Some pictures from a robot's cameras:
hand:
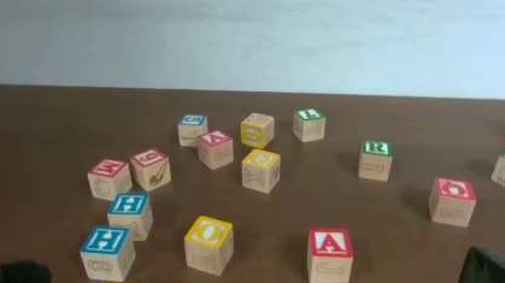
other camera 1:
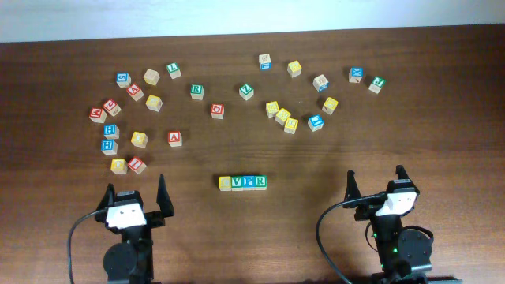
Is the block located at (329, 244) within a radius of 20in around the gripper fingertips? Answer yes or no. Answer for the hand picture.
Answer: yes
